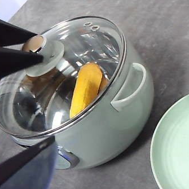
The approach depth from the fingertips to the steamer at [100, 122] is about 19.7 centimetres.
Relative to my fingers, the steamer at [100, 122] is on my left.
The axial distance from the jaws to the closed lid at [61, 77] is 38.3 centimetres.
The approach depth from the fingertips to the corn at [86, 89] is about 29.8 centimetres.
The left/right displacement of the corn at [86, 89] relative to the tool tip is 8.0 centimetres to the left.
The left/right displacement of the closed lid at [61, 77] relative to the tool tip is 14.5 centimetres to the left.
